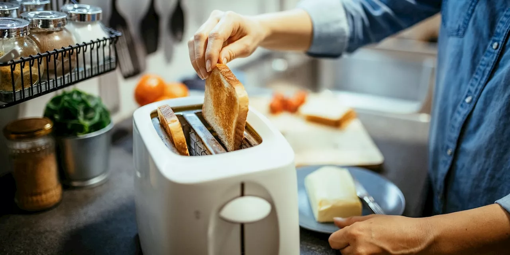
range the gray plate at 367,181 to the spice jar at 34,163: 56.1 cm
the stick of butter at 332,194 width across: 8.1 cm
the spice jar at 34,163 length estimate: 14.3 cm
